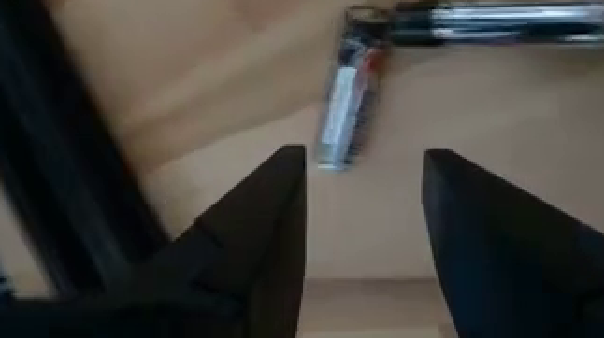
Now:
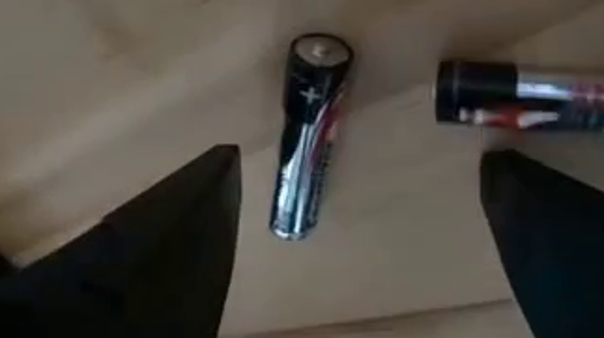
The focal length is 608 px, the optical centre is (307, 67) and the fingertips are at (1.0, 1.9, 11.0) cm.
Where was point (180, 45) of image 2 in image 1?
[278, 8]
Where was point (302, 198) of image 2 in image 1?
[340, 129]
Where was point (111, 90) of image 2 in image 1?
[229, 39]
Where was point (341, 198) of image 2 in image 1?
[377, 141]
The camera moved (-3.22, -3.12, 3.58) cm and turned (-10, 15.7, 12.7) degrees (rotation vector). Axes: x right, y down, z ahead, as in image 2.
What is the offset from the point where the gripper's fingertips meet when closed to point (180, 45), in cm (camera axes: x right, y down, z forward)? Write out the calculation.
Same point in image 1: (278, 8)
Lens distortion: small
Without the rotation = (278, 8) rotated by (10, -15.7, -12.7) degrees = (75, -80)
Shift in y = -80 − 45 = -125 px
Pixels from centre = -80 − 67 = -147 px
Depth = (focal length × move down − pixels from centre × move ahead) / shift = (608 × (-3.12) − (-147) × 3.58) / (-125) = (-1896.96 − (-526.26)) / (-125) = -1370.7 / (-125) = 11.0 cm
Right of the camera = (x − centre x) × depth / focal length = (180 − 307) × 11.0 / 608 = -2.3 cm
Down from the camera = (y − centre y) × depth / focal length = (45 − 67) × 11.0 / 608 = -0.4 cm
Offset = (right, down, depth) − fingertips = (-2.3, -0.4, 11.0) − (1.0, 1.9, 11.0) = (-3.3, -2.3, 0.0) cm
Between the fingers? no
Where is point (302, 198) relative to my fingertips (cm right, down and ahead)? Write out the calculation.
Same point in image 1: (340, 129)
Lens distortion: small
Without the rotation = (340, 129) rotated by (10, -15.7, -12.7) degrees = (174, 33)
Shift in y = 33 − 198 = -165 px
Pixels from centre = 33 − 67 = -34 px
Depth = (focal length × move down − pixels from centre × move ahead) / shift = (608 × (-3.12) − (-34) × 3.58) / (-165) = (-1896.96 − (-121.72)) / (-165) = -1775.24 / (-165) = 10.8 cm
Right of the camera = (x − centre x) × depth / focal length = (302 − 307) × 10.8 / 608 = -0.1 cm
Down from the camera = (y − centre y) × depth / focal length = (198 − 67) × 10.8 / 608 = 2.3 cm
Offset = (right, down, depth) − fingertips = (-0.1, 2.3, 10.8) − (1.0, 1.9, 11.0) = (-1.1, 0.4, -0.2) cm
Between the fingers? yes
